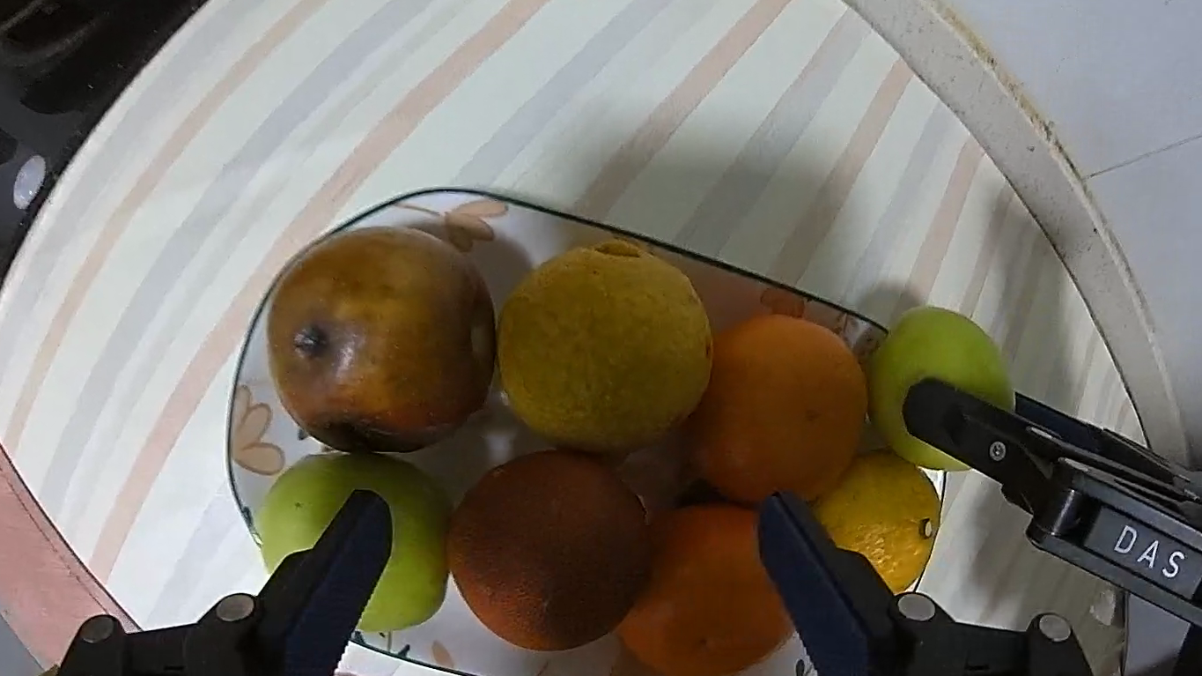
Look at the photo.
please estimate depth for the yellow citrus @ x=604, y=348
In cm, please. about 13.0 centimetres
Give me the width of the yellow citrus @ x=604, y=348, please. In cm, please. about 5.8 centimetres
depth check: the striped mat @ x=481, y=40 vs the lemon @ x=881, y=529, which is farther the striped mat
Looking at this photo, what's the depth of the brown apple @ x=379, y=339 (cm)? about 11.7 centimetres
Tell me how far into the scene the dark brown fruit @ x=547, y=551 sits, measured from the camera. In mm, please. about 128 millimetres
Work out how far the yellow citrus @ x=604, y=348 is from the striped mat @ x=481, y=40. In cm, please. about 15.6 centimetres
